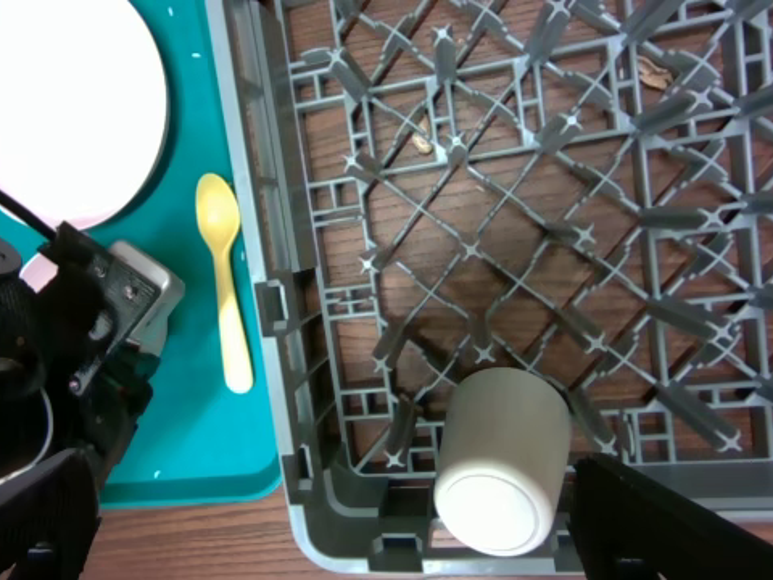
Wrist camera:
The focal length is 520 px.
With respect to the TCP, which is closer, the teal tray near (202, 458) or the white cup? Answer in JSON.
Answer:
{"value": "white cup"}
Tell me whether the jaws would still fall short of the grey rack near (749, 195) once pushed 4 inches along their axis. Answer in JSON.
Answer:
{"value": true}
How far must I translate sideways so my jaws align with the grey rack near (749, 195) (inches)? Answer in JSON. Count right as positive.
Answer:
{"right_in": 9.1}
